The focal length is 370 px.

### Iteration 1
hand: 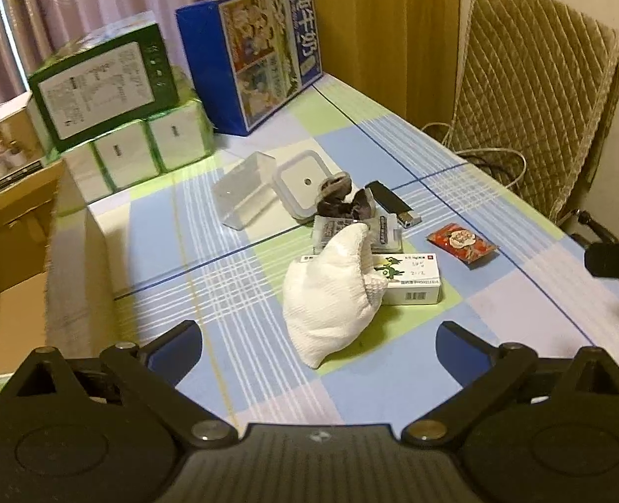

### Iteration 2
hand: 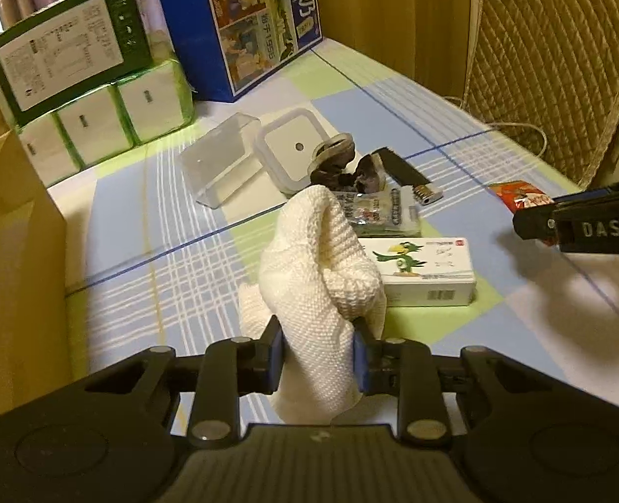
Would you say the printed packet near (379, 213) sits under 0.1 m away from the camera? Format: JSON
{"answer": false}
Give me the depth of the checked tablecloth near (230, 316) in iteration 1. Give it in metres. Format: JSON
{"answer_m": 0.342}
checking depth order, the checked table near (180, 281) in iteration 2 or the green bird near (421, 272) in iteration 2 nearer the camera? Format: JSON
{"answer": "green bird"}
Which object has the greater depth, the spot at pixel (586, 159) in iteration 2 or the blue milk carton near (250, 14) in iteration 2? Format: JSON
{"answer": "spot at pixel (586, 159) in iteration 2"}
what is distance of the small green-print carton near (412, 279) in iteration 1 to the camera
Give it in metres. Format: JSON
{"answer_m": 0.310}
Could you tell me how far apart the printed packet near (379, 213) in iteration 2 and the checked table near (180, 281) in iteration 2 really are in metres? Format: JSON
{"answer_m": 0.165}
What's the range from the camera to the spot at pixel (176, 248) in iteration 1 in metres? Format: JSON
{"answer_m": 0.414}
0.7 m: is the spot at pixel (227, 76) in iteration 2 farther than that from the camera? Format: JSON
{"answer": false}
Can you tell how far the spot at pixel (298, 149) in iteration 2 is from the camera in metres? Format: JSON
{"answer_m": 0.316}
